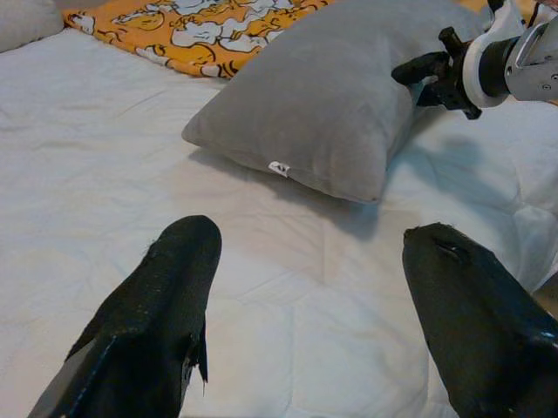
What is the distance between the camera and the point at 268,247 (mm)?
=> 353
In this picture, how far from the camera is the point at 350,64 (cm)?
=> 35.4
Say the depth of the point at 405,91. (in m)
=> 0.350
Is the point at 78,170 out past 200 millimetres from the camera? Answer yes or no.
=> Yes.
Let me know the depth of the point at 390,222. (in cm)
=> 36.8
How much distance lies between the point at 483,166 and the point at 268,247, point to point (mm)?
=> 282
